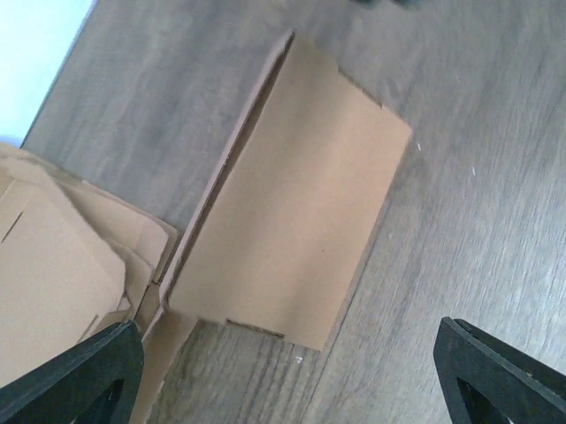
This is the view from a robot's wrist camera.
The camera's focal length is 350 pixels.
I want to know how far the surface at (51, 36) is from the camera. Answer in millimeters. 522 mm.
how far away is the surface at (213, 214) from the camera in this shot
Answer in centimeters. 22.0 cm.
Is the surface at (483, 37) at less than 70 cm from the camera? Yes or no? Yes.
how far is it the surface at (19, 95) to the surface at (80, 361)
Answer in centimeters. 60.4 cm.
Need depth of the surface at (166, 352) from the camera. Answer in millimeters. 312 mm.
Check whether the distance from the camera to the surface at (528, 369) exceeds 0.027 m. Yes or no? Yes.
